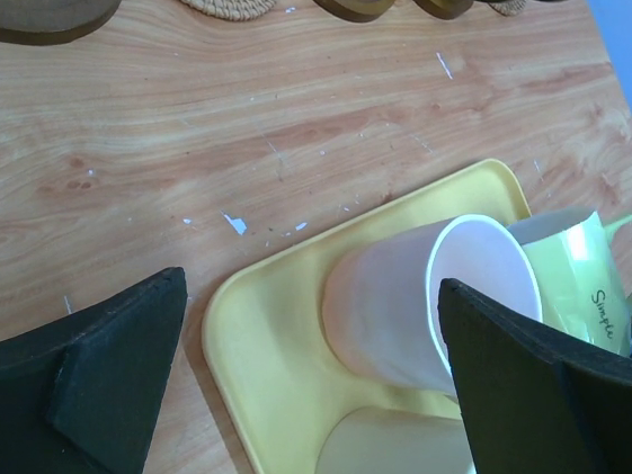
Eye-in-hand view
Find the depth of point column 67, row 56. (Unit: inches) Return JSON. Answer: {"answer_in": 8.3}
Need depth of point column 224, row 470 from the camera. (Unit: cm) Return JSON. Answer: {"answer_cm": 21.7}
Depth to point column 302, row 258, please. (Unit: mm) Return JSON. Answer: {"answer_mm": 262}
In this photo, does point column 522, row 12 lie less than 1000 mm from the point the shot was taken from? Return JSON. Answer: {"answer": true}
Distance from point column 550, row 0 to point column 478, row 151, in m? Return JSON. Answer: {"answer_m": 0.185}
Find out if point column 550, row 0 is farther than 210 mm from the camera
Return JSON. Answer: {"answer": true}
